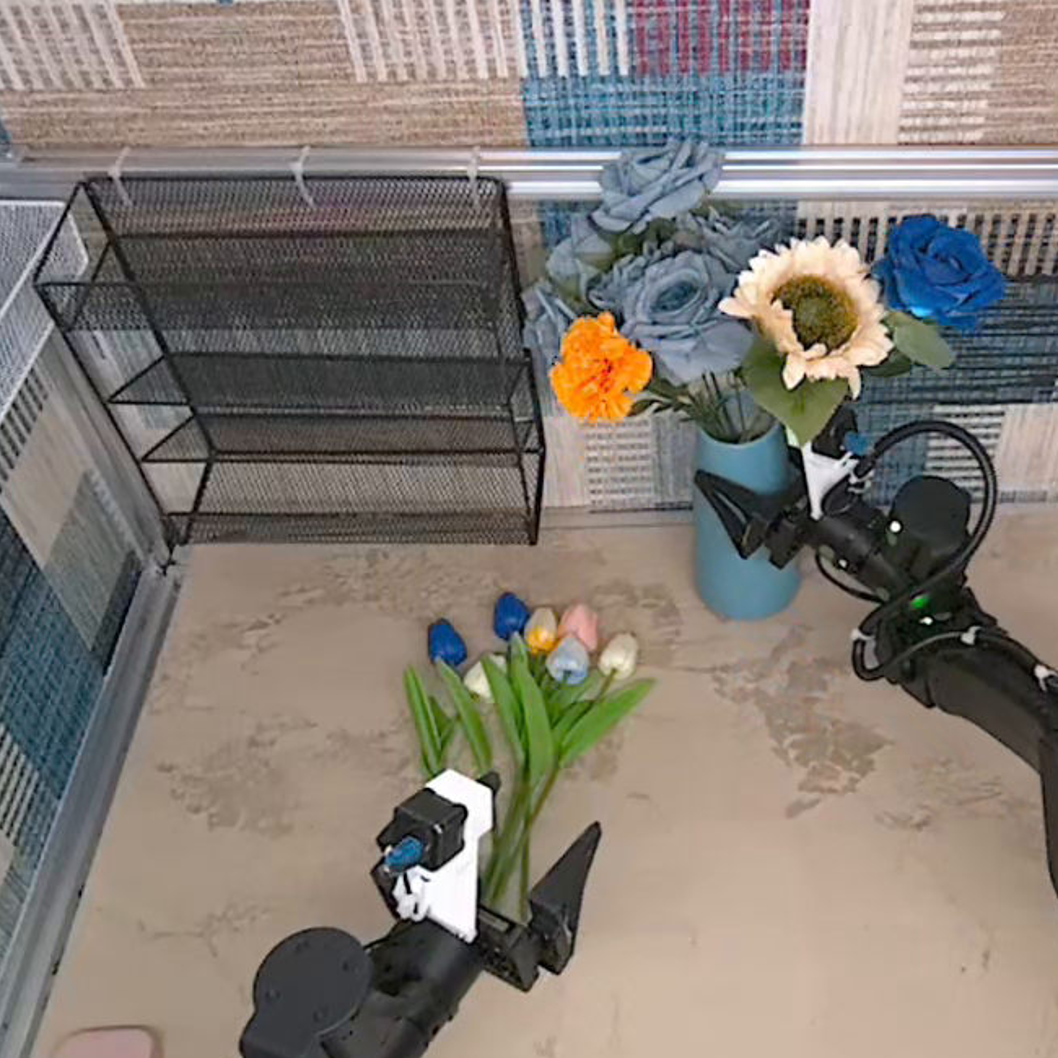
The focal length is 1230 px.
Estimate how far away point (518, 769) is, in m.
1.028
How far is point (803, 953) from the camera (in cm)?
94.0
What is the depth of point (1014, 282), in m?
1.092
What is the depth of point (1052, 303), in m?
1.113
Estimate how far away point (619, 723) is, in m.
1.075
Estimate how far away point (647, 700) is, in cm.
110.4
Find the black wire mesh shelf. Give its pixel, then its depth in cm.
(314, 357), 113.0 cm
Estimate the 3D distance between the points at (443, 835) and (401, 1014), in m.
0.112
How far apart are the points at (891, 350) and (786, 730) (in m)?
0.400
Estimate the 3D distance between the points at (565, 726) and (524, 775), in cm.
5.6
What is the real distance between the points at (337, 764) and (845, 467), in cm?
49.6
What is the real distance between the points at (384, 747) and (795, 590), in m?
0.402
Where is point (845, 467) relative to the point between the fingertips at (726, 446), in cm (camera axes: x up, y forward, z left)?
-3.1, -9.6, -9.0
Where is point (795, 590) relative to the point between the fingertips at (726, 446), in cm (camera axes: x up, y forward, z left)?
-11.6, 12.6, -6.7
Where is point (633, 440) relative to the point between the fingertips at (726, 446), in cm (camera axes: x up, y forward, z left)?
3.3, 17.2, 8.8
